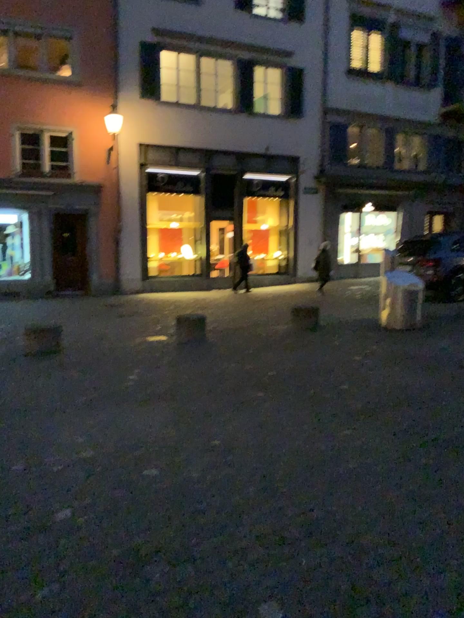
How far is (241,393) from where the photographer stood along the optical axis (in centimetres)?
485

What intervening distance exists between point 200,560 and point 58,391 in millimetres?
3211

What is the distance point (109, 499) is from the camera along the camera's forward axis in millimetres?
2762

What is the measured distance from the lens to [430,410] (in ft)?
13.6

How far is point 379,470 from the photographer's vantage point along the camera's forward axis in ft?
10.0

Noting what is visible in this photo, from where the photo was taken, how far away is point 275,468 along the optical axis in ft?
10.2

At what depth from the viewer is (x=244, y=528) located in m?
2.42

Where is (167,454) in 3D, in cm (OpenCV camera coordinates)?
(-43, 101, 340)

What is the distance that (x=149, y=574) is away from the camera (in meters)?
2.08

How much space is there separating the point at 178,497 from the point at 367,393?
2530mm

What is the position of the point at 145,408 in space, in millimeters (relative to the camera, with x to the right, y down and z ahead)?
(-749, 922, 4457)

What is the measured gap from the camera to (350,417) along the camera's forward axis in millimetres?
4094

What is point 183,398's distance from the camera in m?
4.73

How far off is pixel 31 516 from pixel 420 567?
1.86 meters

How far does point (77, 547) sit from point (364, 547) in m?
1.28

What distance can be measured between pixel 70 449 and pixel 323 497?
1794 millimetres

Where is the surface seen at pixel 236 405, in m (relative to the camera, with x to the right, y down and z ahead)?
(0.05, 0.90, 4.48)
